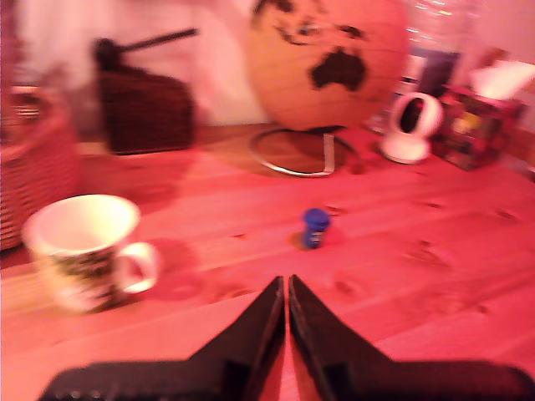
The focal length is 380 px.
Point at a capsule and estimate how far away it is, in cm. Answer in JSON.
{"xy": [316, 227], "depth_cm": 42.9}
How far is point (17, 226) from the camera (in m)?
0.37
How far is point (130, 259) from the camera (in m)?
0.33
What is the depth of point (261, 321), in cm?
9.7
